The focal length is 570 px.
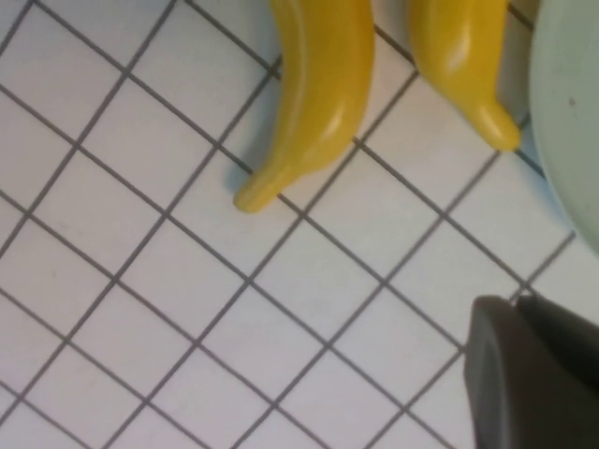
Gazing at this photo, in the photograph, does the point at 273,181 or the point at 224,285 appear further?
the point at 224,285

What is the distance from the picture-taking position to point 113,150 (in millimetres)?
254

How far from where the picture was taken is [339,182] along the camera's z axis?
255 millimetres

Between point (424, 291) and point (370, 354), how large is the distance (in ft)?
0.132

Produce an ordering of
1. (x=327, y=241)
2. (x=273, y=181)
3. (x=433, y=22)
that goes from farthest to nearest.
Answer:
(x=327, y=241)
(x=273, y=181)
(x=433, y=22)

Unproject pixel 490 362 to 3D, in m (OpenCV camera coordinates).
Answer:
(0.035, 0.023, 0.102)

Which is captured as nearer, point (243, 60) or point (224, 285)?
point (243, 60)

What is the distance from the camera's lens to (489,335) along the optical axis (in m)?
0.104

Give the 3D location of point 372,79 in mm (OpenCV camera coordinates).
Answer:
(32, -68, 246)

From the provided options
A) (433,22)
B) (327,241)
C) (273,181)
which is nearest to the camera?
(433,22)

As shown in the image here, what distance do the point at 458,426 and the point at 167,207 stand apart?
0.572 feet

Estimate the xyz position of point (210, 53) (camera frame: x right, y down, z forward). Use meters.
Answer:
(-0.038, -0.078, 0.245)

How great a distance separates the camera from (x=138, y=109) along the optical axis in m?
0.250

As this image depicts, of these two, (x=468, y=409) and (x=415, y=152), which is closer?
(x=415, y=152)

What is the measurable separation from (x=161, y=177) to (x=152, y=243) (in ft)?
0.103

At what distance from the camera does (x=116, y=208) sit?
261mm

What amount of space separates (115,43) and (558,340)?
0.709 feet

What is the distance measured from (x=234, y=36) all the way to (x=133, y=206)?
0.088 metres

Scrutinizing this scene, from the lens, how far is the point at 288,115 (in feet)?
0.743

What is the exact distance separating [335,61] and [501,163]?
0.090 metres

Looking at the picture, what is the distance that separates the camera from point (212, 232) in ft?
0.858

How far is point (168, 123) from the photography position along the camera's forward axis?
0.251 m

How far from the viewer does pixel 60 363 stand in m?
0.278
